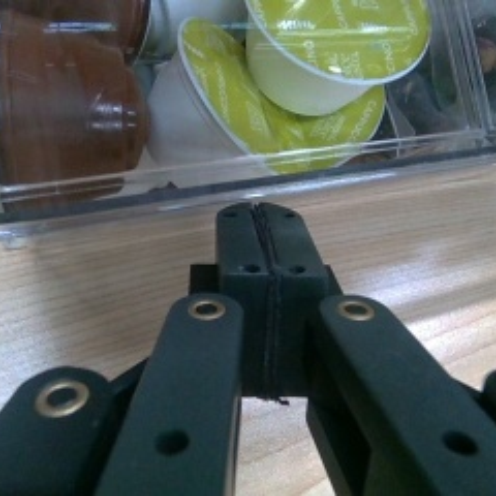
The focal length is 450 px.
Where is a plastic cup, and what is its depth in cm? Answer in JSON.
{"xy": [329, 48], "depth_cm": 10.9}
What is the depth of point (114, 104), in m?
0.102
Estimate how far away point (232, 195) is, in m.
0.104
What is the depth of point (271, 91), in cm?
12.1
